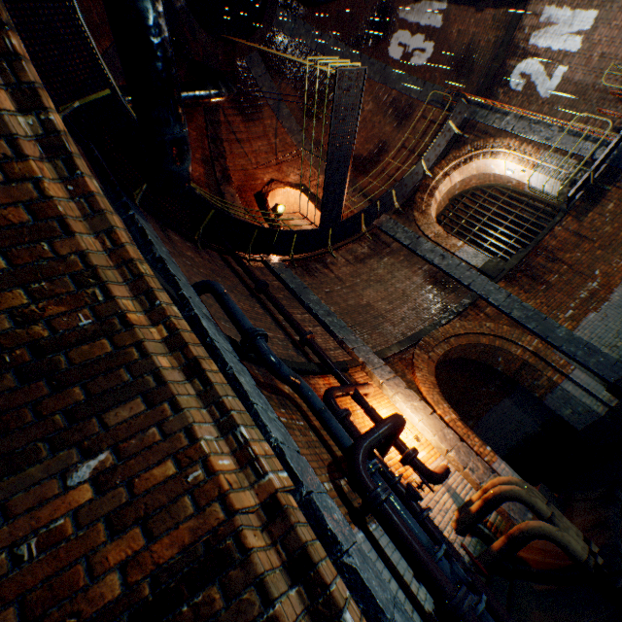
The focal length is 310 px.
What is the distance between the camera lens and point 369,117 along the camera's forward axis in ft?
46.6

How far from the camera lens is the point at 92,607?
1.08m

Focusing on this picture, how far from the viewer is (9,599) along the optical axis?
3.48ft

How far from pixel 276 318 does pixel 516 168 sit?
35.1ft

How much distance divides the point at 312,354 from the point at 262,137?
11.2 metres

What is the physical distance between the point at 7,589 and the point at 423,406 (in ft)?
23.6

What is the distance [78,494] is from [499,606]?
4.60 meters

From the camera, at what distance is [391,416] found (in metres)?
3.94

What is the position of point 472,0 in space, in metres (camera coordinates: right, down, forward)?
(5.82, -11.16, 11.18)

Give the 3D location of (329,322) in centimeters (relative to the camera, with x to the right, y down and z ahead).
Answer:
(52, 31, 861)

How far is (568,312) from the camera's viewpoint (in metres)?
9.44

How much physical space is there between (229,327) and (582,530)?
644cm

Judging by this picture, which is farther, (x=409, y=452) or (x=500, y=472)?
(x=500, y=472)

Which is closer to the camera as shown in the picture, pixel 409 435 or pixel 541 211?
pixel 409 435

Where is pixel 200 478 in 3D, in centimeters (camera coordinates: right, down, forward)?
(-49, 74, 138)

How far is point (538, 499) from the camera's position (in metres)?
4.39

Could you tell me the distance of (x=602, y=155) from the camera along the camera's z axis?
8883 millimetres

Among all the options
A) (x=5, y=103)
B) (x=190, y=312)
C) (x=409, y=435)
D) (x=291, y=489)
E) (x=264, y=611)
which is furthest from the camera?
(x=409, y=435)

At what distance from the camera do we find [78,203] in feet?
5.45

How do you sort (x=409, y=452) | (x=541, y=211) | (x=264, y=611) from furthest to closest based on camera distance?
(x=541, y=211) → (x=409, y=452) → (x=264, y=611)

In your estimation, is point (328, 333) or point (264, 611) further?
point (328, 333)

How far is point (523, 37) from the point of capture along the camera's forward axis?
1057 centimetres

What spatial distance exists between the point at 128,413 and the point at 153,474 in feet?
0.98
